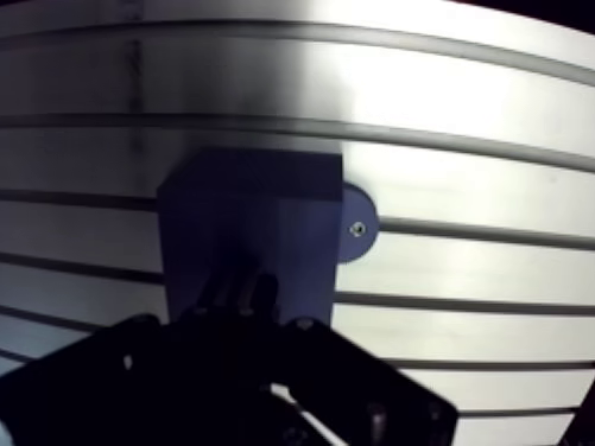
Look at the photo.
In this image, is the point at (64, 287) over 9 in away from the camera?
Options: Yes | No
Yes
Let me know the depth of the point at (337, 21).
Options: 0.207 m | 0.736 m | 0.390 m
0.207 m
